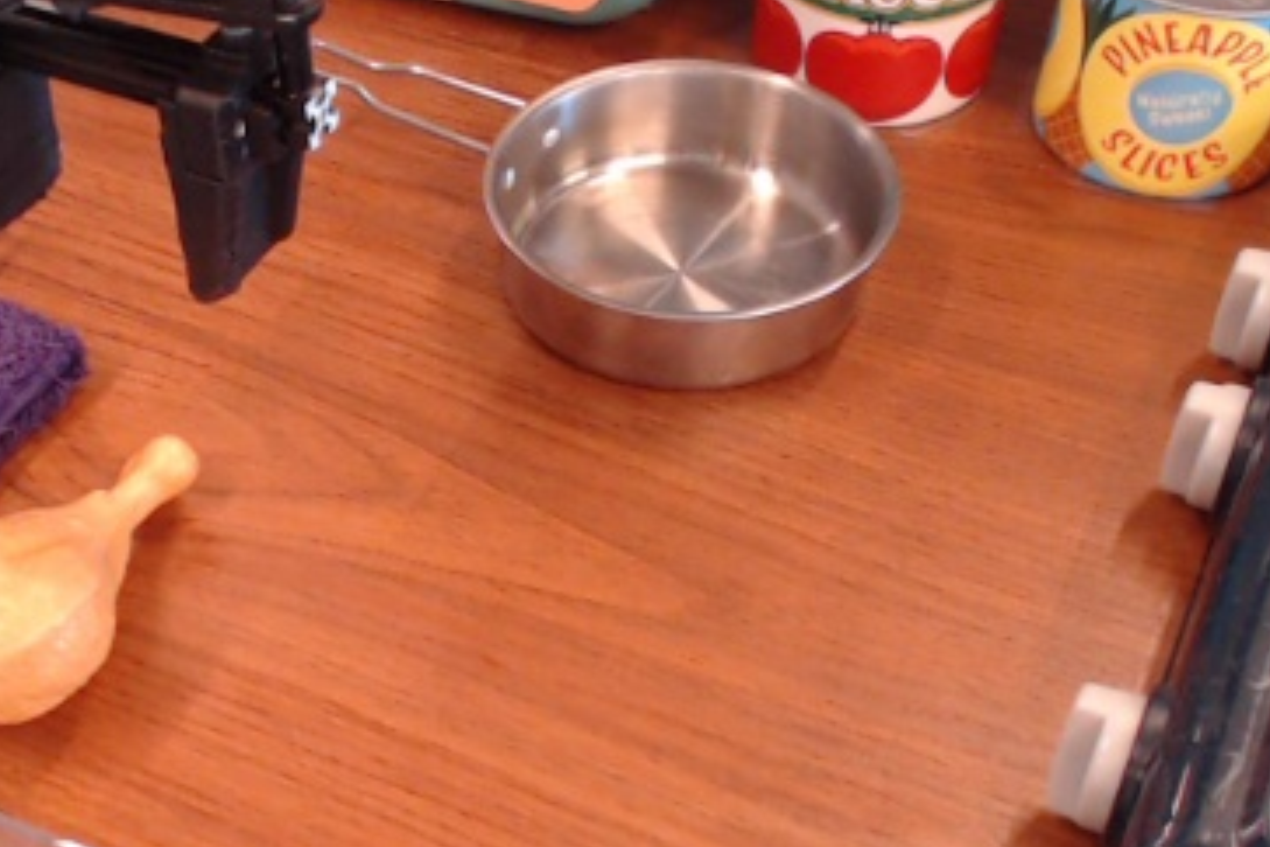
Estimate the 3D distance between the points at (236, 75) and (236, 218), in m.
0.028
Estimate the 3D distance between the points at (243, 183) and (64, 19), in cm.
5.0
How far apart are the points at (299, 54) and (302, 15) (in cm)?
1.0
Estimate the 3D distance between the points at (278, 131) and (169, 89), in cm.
2.3
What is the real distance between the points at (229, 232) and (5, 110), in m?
0.063
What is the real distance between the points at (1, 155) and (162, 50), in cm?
5.5
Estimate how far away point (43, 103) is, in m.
0.435
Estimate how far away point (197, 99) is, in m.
0.374
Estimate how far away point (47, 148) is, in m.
0.440
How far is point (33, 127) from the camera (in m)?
0.434
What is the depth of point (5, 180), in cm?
43.1
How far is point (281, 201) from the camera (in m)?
0.414
